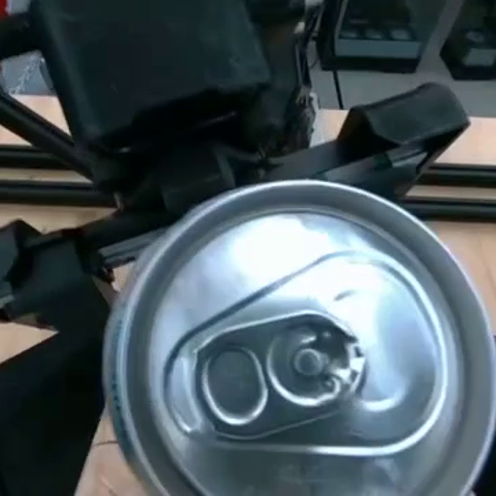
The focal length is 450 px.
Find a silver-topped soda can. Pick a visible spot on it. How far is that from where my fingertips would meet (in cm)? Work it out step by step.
Where the fingertips would meet: at (265, 326), depth ≈ 10.9 cm
Silver-topped soda can: at (302, 358), depth ≈ 6.8 cm
Ahead = object depth - fingertip depth = 6.8 - 10.9 = -4.1 cm
Right of the fingertips ≈ 0.2 cm
Down from the fingertips ≈ -0.2 cm
Straight-line distance = sqrt(ahead^2 + right^2 + down^2) = sqrt((-4.1)^2 + 0.2^2 + (-0.2)^2) = 4.1 cm
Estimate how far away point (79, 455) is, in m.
0.084
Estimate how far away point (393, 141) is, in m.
0.132
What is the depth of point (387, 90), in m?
2.084
